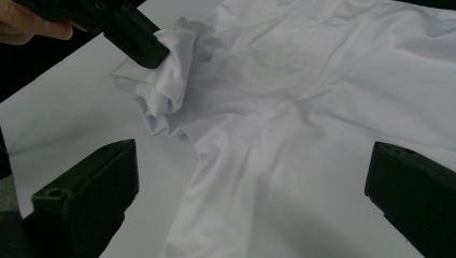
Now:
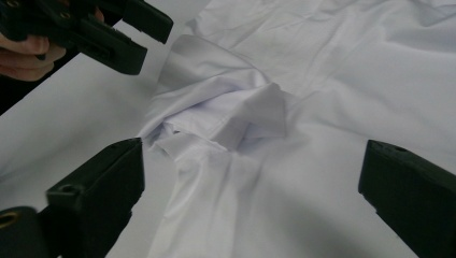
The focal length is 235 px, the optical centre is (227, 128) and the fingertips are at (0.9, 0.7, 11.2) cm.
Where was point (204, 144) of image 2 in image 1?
[225, 129]
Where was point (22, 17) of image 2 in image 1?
[59, 3]
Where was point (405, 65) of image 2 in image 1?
[412, 70]
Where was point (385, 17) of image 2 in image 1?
[396, 26]
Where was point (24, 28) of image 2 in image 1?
[58, 12]
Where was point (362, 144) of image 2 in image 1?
[370, 137]
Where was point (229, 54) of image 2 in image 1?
[246, 50]
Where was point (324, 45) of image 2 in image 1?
[338, 48]
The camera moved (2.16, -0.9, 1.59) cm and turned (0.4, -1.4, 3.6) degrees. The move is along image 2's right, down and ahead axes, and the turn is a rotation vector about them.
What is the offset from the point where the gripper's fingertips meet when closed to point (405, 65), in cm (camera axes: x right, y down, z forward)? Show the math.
Match in image 1: (412, 70)
Lens distortion: small
With the camera's turn undone = (412, 70) rotated by (-0.4, 1.4, -3.6) degrees = (417, 59)
Shift in x = 417 - 405 = 12 px
Pixels from centre = 417 - 227 = 190 px
Depth = (focal length * move right - pixels from centre * move ahead) / shift = (235 * 2.16 - 190 * 1.59) / 12 = (507.6 - 302.1) / 12 = 205.5 / 12 = 17.1 cm
Right of the camera ~ 13.1 cm
Down from the camera ~ -4.7 cm
From the fingertips = (right, down, depth) - fingertips = (13.1, -4.7, 17.1) - (0.9, 0.7, 11.2) = (12.2, -5.4, 5.9) cm
If I closed now, would that point be between the fingertips? no
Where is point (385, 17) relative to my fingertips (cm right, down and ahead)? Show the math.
Match in image 1: (396, 26)
Lens distortion: small, but the point shifts too little to triangulate reliably
Depth ~ 19.9 cm
Right of the camera ~ 13.6 cm
Down from the camera ~ -9.5 cm
From the fingertips = (right, down, depth) - fingertips = (13.6, -9.5, 19.9) - (0.9, 0.7, 11.2) = (12.7, -10.2, 8.7) cm
If I closed now, would that point be between the fingertips? no
